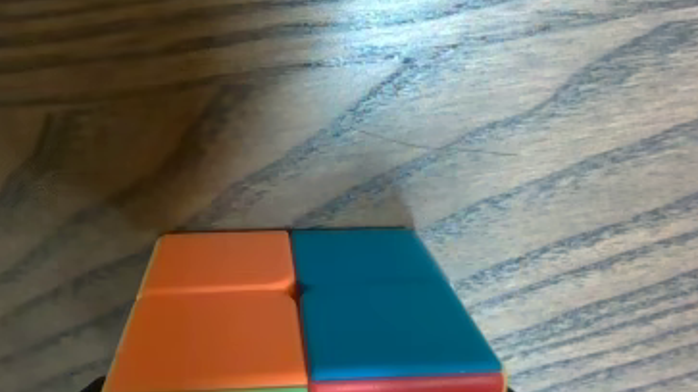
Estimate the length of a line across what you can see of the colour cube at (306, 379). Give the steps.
Physical size ≈ 4.9 cm
Endpoints: (108, 379), (504, 379)
Size in the image = 504 - 108 = 396 px
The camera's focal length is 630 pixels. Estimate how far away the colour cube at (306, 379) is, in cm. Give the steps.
Depth = focal length * physical size / size in the image = 630 * 4.9 / 396 = 7.8 cm
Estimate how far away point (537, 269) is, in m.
0.130
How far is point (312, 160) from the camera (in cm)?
11.9
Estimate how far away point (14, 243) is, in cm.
12.0
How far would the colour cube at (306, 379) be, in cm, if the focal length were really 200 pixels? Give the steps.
Depth = focal length * physical size / size in the image = 200 * 4.9 / 396 = 2.5 cm
